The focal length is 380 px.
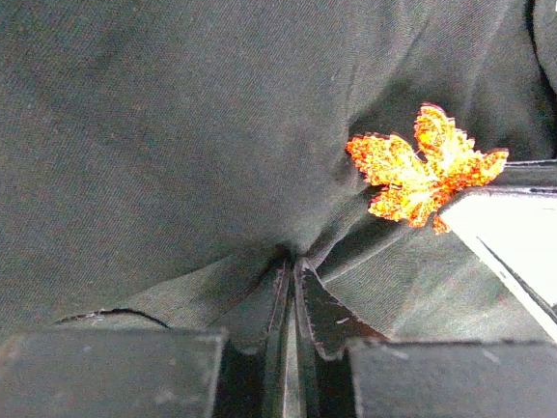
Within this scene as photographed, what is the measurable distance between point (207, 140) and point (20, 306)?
7.2 cm

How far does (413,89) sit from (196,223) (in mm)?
79

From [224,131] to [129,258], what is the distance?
4.7cm

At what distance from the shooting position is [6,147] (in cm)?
8.3

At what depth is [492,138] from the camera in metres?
0.142

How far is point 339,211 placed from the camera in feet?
0.440

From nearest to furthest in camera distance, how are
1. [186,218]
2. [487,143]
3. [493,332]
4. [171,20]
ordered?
1. [171,20]
2. [186,218]
3. [487,143]
4. [493,332]

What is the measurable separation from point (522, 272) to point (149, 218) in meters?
0.120

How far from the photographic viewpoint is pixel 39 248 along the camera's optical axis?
4.00 inches

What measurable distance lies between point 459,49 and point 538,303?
0.283 ft

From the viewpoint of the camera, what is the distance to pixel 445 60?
11.4cm

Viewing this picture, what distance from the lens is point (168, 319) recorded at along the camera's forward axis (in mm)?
140

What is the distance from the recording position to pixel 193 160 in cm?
10.4

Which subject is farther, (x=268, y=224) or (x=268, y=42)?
(x=268, y=224)

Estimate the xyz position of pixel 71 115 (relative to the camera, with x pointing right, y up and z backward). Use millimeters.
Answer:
(-46, 21, -85)

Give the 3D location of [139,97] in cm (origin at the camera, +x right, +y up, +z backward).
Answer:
(-3.3, 2.6, -9.0)

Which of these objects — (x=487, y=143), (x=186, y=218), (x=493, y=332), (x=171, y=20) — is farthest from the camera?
(x=493, y=332)

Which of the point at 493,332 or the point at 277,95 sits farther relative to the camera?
the point at 493,332

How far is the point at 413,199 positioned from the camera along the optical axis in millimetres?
116

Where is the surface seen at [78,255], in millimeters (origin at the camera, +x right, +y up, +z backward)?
(-56, -13, -107)

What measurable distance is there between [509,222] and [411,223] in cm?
2.8

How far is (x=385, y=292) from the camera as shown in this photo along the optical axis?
167mm
